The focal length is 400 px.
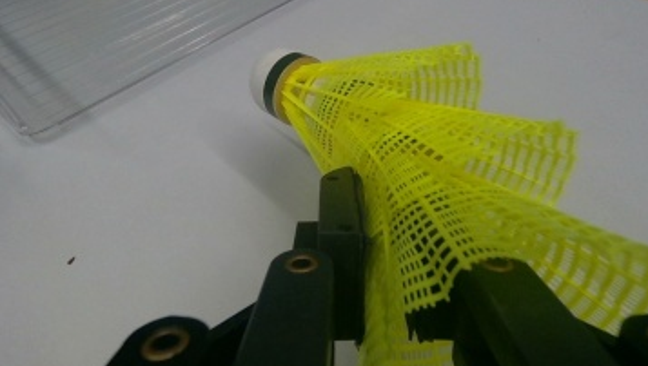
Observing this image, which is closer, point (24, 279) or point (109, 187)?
point (24, 279)

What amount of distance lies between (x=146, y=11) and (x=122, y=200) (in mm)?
142

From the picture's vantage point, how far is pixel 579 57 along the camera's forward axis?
0.21 m

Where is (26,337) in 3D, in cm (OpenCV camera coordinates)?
(-9.6, 5.0, 13.1)

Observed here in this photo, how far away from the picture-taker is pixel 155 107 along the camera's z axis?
19.5cm

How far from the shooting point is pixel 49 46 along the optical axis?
225mm

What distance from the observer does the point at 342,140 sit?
10.1 cm

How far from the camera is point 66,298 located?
0.14 m

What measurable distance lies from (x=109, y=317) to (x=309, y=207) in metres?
0.08

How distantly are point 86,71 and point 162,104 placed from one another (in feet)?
0.17

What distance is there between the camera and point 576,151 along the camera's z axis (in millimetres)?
170

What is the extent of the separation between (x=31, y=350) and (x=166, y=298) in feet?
0.14

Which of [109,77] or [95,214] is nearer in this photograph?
[95,214]

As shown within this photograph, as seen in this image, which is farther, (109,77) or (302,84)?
(109,77)

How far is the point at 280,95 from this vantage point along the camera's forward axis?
144 mm

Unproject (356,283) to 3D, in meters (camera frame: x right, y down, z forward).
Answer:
(0.006, 0.019, 0.075)

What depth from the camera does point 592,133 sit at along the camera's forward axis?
177 mm

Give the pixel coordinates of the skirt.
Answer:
(463,194)
